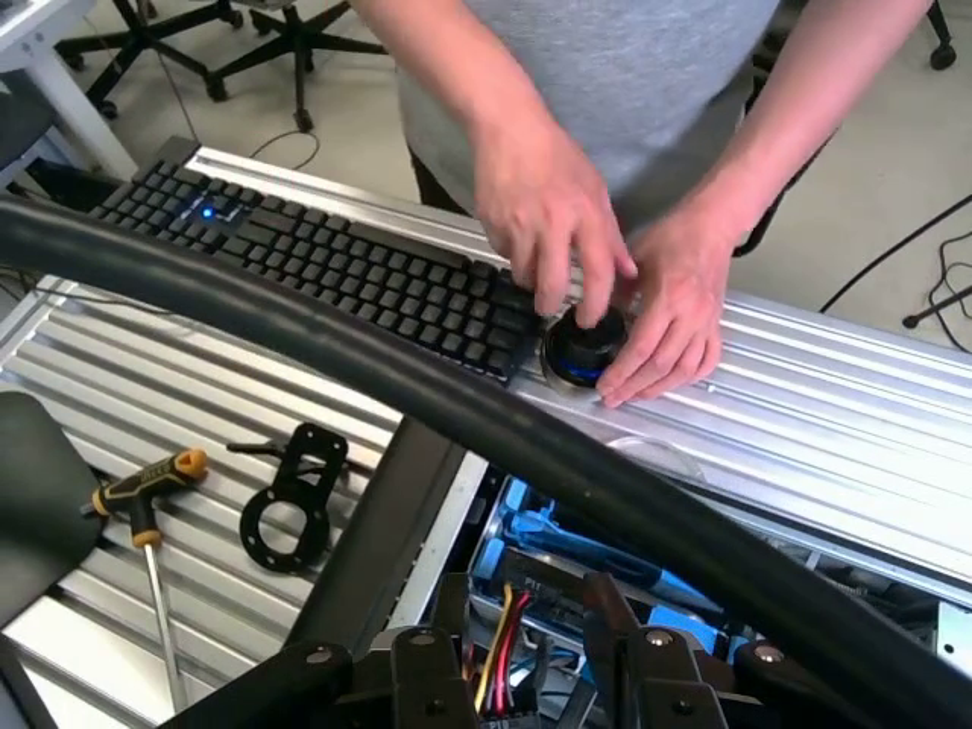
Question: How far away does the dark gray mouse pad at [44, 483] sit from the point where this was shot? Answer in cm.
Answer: 46.5cm

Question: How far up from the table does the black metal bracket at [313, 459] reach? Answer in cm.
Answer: 4.9cm

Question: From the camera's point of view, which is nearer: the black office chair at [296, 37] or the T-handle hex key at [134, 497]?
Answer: the T-handle hex key

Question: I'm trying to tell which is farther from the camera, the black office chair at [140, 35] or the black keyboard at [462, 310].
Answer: the black office chair

